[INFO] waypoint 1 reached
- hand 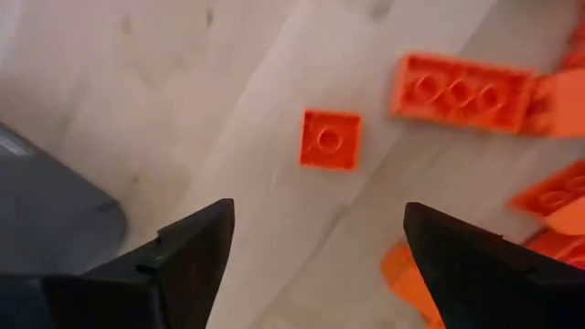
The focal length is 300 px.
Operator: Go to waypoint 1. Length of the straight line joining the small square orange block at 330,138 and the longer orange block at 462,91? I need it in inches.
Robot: 2.8 in
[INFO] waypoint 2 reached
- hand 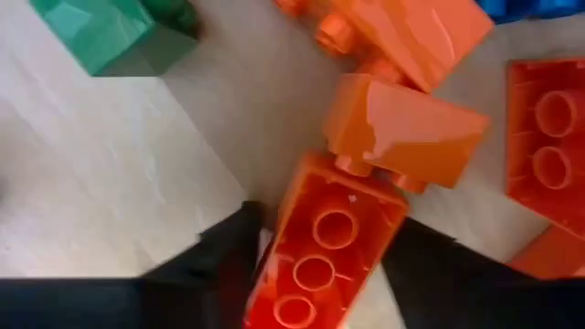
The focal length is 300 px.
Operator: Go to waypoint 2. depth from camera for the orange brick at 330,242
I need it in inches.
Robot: 2.6 in
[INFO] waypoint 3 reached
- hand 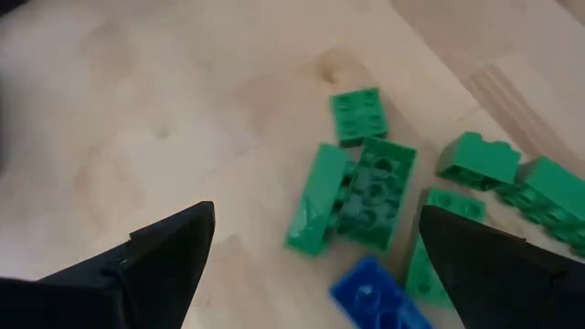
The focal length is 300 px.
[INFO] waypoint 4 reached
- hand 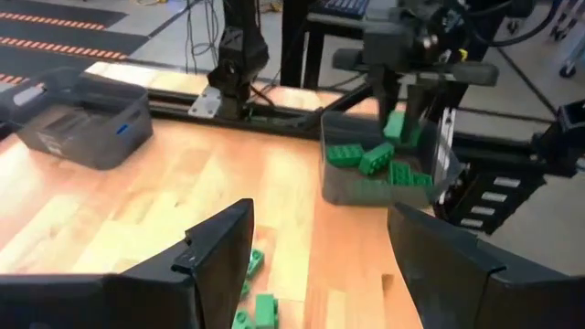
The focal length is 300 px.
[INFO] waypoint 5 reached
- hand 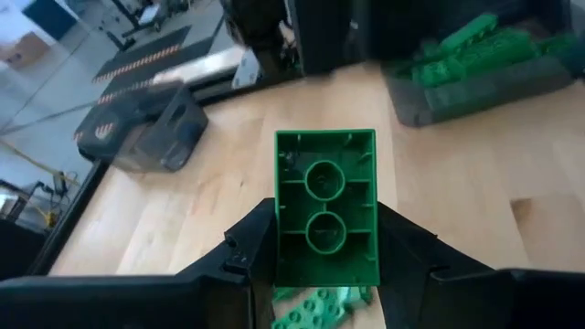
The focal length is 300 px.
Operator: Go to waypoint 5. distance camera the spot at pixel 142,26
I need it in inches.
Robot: 150.6 in
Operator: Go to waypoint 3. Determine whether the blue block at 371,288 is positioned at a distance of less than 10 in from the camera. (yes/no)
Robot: Yes
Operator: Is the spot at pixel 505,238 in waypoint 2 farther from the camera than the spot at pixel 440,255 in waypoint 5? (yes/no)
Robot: Yes
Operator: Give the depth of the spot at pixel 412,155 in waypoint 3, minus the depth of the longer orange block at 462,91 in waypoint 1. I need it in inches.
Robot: 1.1 in
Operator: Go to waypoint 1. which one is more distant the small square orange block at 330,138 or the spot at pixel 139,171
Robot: The spot at pixel 139,171
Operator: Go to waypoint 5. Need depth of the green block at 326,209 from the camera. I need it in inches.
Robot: 3.6 in
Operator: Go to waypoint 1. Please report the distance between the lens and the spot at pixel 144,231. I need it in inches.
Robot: 7.9 in
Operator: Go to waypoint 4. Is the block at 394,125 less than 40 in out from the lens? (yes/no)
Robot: Yes
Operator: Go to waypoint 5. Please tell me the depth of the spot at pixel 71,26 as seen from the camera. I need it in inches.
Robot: 174.5 in
